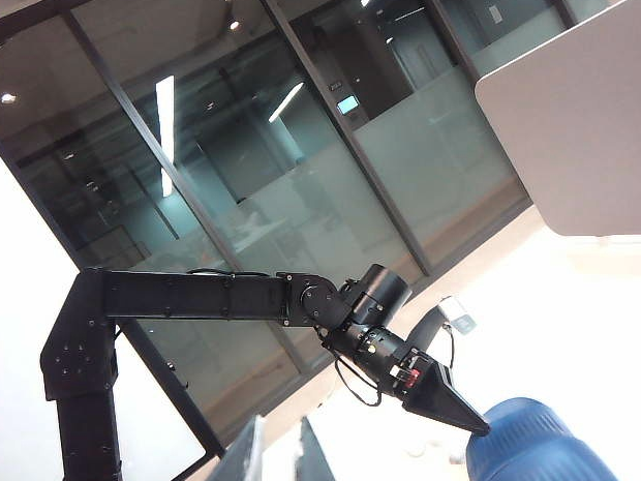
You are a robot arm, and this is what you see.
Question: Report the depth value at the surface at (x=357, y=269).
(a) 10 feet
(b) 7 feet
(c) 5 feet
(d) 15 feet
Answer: a

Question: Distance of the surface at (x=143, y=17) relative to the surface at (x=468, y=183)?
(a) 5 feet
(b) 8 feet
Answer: b

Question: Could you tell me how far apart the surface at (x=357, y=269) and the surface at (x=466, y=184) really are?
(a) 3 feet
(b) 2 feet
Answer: a

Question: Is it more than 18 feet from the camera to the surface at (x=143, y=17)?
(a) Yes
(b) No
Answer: b

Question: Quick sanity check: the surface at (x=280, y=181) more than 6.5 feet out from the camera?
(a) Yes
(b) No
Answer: a

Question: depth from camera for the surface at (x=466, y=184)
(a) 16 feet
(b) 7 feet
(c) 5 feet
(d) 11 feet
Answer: d

